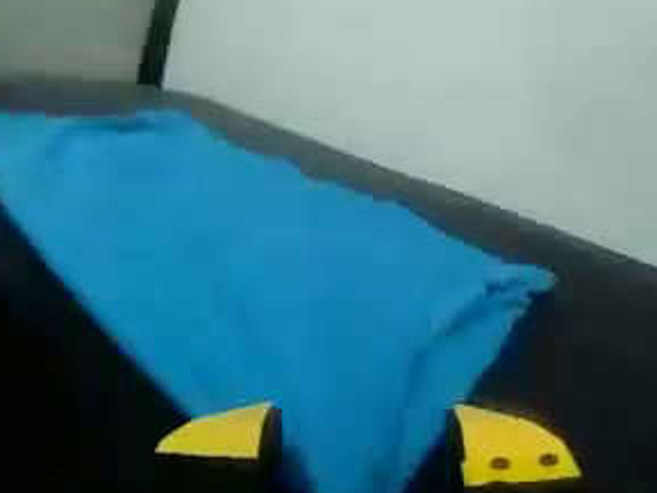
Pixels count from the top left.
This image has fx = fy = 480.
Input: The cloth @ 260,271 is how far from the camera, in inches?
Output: Around 10.5 in.
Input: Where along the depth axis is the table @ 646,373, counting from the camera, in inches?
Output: Roughly 10.0 in from the viewpoint.
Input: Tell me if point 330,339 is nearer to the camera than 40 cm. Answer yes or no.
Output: Yes.
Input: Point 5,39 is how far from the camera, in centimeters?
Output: That's 80.9 cm.
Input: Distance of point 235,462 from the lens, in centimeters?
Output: Around 8.7 cm.
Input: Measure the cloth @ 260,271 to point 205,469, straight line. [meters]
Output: About 0.186 m, straight-line.
